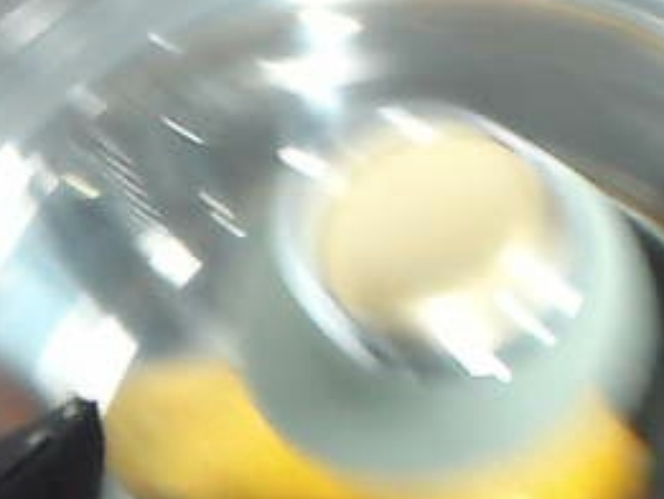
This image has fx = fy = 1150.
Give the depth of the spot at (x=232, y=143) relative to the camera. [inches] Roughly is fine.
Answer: I'd estimate 12in.
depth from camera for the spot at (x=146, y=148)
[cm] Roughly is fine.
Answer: It's about 28cm away.
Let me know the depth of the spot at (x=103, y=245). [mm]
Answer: Around 285mm.
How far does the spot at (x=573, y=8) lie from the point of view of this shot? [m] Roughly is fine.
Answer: Estimated at 0.27m.
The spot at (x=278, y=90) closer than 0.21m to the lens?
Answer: no
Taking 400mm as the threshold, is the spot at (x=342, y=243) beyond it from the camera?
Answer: no
